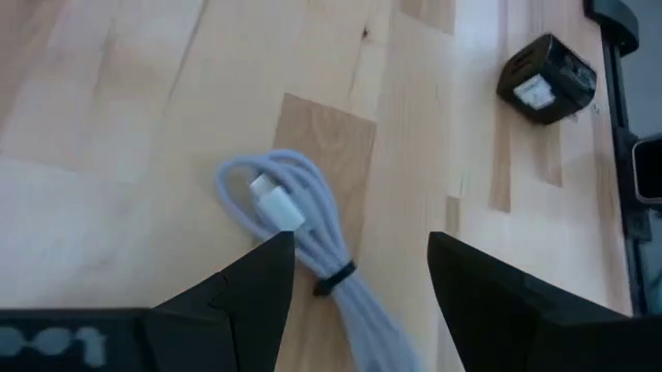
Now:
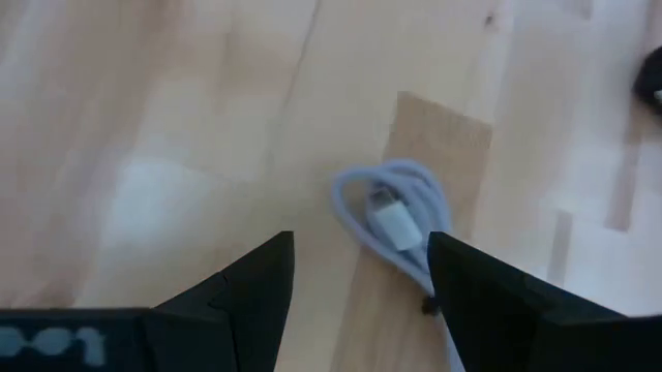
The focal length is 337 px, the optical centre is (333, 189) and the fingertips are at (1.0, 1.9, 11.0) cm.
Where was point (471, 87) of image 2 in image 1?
[353, 89]
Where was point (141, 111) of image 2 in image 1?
[6, 118]
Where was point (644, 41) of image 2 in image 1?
[502, 52]
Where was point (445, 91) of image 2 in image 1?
[328, 93]
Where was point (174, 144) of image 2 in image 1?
[44, 148]
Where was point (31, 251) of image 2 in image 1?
out of view
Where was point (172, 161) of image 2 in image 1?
[42, 166]
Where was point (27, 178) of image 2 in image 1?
out of view
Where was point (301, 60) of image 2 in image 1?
[183, 63]
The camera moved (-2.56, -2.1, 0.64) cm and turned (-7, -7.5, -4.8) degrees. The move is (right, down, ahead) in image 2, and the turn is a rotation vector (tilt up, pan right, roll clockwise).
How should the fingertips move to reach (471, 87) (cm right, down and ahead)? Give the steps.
Same point in image 1: (353, 89)
Lens distortion: small
Without the rotation = (353, 89) rotated by (7, 7.5, 4.8) degrees = (411, 44)
Shift in x = 411 - 471 = -60 px
Pixels from centre = 411 - 333 = 78 px
Depth = (focal length × move right - pixels from centre × move ahead) / shift = (337 × (-2.56) - 78 × 0.64) / (-60) = (-862.72 - 49.92) / (-60) = -912.64 / (-60) = 15.2 cm
Right of the camera = (x - centre x) × depth / focal length = (471 - 333) × 15.2 / 337 = 6.2 cm
Down from the camera = (y - centre y) × depth / focal length = (87 - 189) × 15.2 / 337 = -4.6 cm
From the fingertips = (right, down, depth) - fingertips = (6.2, -4.6, 15.2) - (1.0, 1.9, 11.0) = (5.2, -6.5, 4.2) cm
Is that point where the fingertips would close? no
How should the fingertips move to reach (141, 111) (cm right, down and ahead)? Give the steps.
Same point in image 1: (6, 118)
Lens distortion: small
Without the rotation = (6, 118) rotated by (7, 7.5, 4.8) degrees = (81, 60)
Shift in x = 81 - 141 = -60 px
Pixels from centre = 81 - 333 = -252 px
Depth = (focal length × move right - pixels from centre × move ahead) / shift = (337 × (-2.56) - (-252) × 0.64) / (-60) = (-862.72 - (-161.28)) / (-60) = -701.44 / (-60) = 11.7 cm
Right of the camera = (x - centre x) × depth / focal length = (141 - 333) × 11.7 / 337 = -6.7 cm
Down from the camera = (y - centre y) × depth / focal length = (111 - 189) × 11.7 / 337 = -2.7 cm
From the fingertips = (right, down, depth) - fingertips = (-6.7, -2.7, 11.7) - (1.0, 1.9, 11.0) = (-7.7, -4.6, 0.7) cm
Is that point where the fingertips would close? no
